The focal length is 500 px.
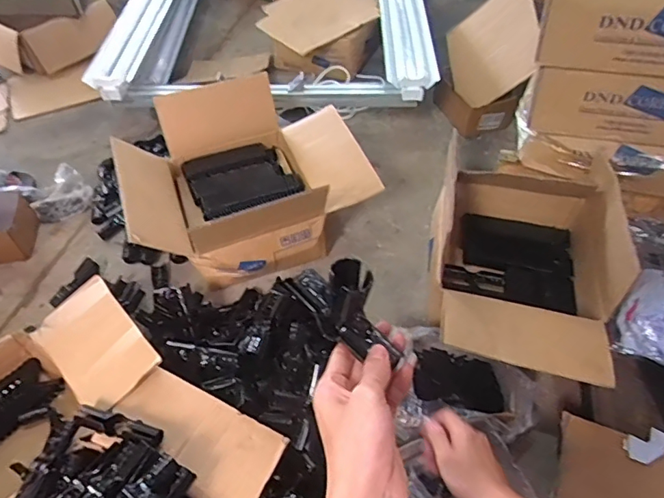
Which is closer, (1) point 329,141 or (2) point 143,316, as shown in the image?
(2) point 143,316

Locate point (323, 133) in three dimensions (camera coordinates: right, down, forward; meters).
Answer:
(-0.021, -0.263, 1.133)

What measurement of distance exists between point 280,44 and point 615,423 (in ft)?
4.016

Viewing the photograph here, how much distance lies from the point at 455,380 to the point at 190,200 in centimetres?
65.6

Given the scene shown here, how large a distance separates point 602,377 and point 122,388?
0.721m

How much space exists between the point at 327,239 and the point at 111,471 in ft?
2.101

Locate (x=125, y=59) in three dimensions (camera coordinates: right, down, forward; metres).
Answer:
(-0.521, -0.478, 1.238)

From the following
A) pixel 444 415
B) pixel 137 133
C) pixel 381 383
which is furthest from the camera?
pixel 137 133

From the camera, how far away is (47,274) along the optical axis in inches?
41.16

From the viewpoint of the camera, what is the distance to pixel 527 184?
104.8cm

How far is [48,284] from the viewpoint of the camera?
3.405 feet

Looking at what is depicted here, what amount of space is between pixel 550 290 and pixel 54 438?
917 millimetres

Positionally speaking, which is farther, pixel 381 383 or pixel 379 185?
pixel 379 185

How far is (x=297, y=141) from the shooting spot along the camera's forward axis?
3.812 feet

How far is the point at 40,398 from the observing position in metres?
0.874

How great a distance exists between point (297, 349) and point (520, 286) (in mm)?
513

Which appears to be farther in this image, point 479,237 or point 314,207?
point 479,237

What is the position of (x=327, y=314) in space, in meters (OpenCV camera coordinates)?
(-0.005, 0.059, 0.452)

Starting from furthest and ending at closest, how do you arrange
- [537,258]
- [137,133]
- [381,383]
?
[137,133] > [537,258] > [381,383]

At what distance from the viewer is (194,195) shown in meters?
1.089

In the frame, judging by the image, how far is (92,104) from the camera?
1429 mm

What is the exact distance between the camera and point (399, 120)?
138.3 cm

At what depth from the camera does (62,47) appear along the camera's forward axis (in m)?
1.528
